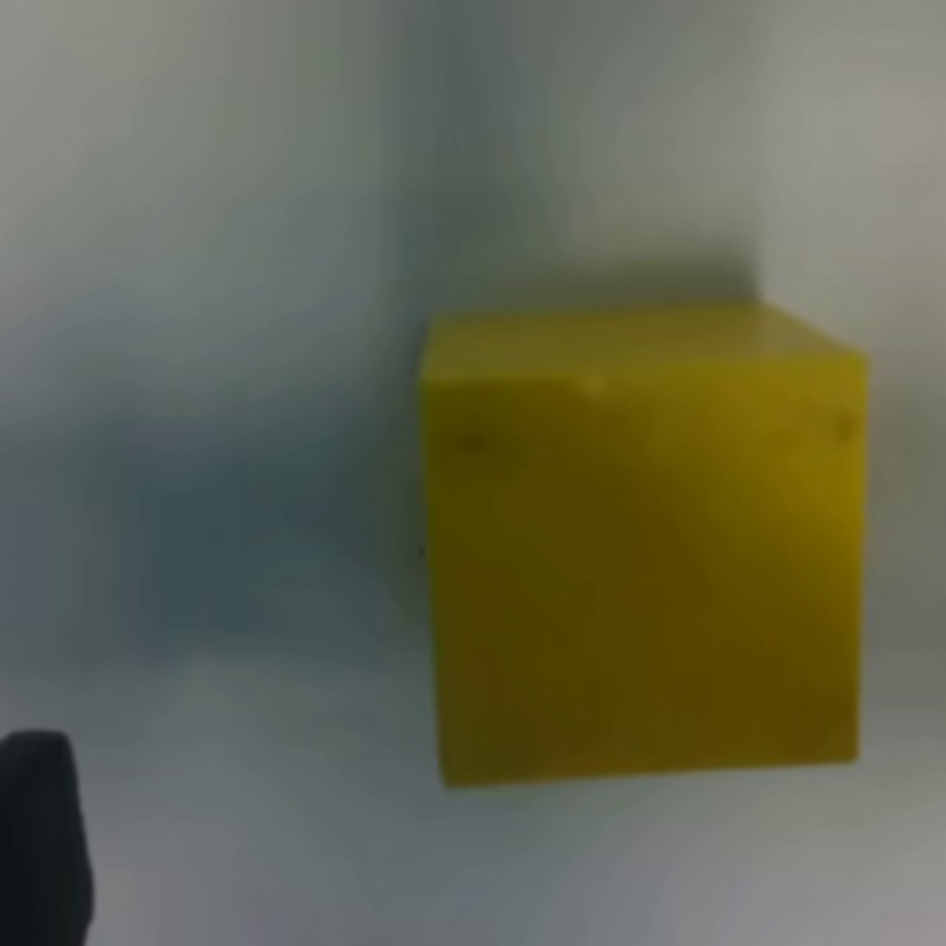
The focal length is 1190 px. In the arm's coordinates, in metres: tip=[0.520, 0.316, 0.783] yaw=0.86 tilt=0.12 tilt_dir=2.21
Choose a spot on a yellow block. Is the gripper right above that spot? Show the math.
Yellow block: at (637, 540)
Spot straight below the gripper: (544, 771)
Gap right in the image ≈ 0.008 m
Gap up in the image ≈ 0.026 m
Image right, in the arm's axes = (cos(yaw), sin(yaw)) = (cos(0.86), sin(0.86)) = (0.652, 0.758)
Image up, in the arm's axes = (-sin(yaw), cos(yaw)) = (-0.758, 0.652)
Move = gap right × image right + gap up × image up = 0.008 × (0.652, 0.758) + 0.026 × (-0.758, 0.652) = (-0.014, 0.023) m
Goal = tip + move = (0.520, 0.316) + (-0.014, 0.023) = (0.506, 0.339) m
Length of the move = √((-0.014)² + 0.023²) = 0.027 m
Lined up (within 0.02 m)? 0.027 ≥ 0.02, so no
